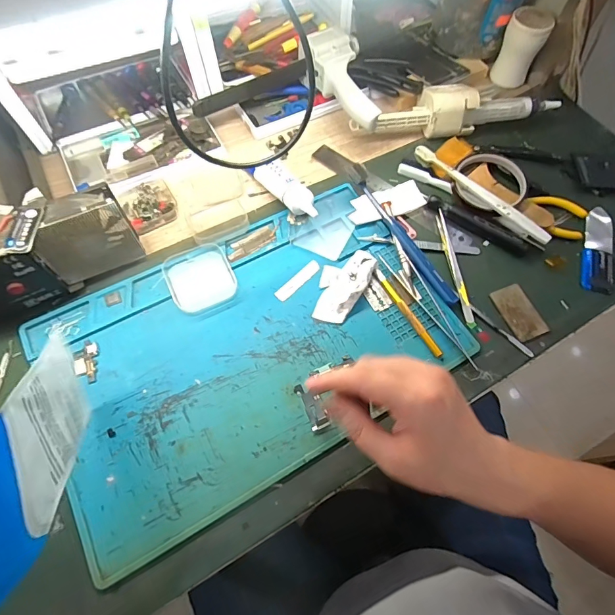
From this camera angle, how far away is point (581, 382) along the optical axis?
1.252 metres

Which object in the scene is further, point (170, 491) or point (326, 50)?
point (326, 50)

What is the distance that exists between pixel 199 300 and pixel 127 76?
0.357m

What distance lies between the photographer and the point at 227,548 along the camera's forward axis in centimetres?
31.9

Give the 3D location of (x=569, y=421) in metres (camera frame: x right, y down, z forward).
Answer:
(0.890, 0.389, 1.289)

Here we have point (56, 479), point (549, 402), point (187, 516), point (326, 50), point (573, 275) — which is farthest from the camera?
point (549, 402)

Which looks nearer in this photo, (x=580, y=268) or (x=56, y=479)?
(x=56, y=479)

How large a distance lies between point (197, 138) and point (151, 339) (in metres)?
0.274

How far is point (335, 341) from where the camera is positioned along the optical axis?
392mm

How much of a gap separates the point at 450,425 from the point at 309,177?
354 millimetres

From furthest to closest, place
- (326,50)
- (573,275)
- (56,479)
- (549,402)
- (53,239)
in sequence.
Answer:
(549,402), (326,50), (573,275), (53,239), (56,479)

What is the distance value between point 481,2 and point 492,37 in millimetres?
54

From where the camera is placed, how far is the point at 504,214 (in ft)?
1.392

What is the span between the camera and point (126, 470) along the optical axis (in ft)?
1.135

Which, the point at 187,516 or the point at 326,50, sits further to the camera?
the point at 326,50

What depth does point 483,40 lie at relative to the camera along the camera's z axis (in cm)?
53.9

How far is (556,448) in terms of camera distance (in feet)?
3.545

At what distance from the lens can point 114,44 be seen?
0.456m

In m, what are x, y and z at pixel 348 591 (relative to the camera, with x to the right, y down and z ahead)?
(0.050, 0.339, 0.471)

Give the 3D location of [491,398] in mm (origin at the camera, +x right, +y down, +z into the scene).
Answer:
(312, 155, 650)

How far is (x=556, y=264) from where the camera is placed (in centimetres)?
42.3

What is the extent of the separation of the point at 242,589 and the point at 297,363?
0.322 metres

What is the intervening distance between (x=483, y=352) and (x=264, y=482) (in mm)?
239
